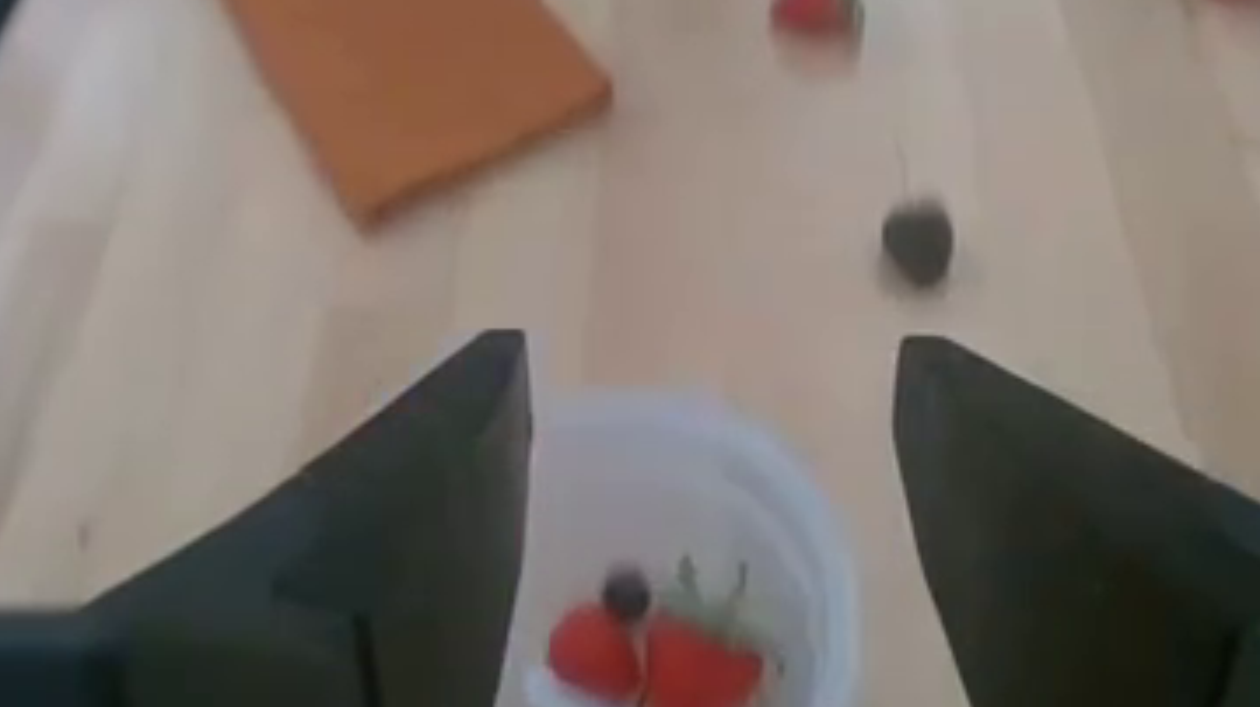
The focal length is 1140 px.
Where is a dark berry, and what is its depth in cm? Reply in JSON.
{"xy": [918, 246], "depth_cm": 38.4}
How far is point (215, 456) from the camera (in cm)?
37.3
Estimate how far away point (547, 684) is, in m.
0.316
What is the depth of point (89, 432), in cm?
38.3
